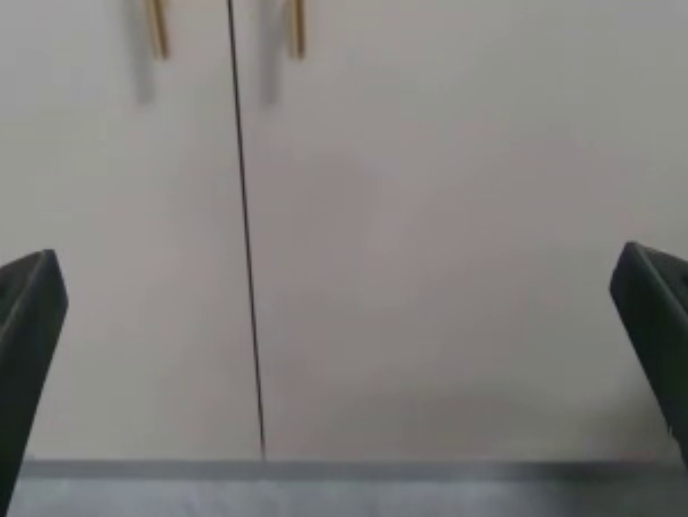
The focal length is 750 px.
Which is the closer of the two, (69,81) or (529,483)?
(69,81)

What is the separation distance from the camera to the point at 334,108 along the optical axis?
0.491m

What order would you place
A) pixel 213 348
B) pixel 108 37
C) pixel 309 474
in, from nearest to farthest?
pixel 108 37 → pixel 213 348 → pixel 309 474

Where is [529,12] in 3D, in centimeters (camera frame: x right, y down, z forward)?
(10.8, -14.5, 45.9)

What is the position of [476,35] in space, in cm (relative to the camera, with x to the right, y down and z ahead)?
(7.9, -13.4, 46.6)

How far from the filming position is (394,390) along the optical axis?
677 mm

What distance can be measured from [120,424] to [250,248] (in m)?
0.252

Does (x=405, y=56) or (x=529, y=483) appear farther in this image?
(x=529, y=483)

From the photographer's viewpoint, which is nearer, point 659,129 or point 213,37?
point 213,37

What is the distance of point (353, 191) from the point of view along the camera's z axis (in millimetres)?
533

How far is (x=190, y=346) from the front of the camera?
2.046ft

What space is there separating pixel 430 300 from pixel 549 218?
11.3 centimetres

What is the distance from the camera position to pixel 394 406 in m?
0.691

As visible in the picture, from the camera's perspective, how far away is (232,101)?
1.581 ft

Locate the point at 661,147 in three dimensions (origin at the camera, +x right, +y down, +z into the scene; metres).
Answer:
(0.214, -0.074, 0.526)

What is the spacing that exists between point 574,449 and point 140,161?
1.670 feet

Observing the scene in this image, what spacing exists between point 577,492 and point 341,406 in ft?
1.073

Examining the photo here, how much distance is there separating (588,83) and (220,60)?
233 mm

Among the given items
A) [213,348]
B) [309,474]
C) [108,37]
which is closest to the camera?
[108,37]

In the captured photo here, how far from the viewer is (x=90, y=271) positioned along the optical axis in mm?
564

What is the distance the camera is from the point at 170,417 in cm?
68.4

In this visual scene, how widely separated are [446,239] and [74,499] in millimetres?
532

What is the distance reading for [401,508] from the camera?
816mm
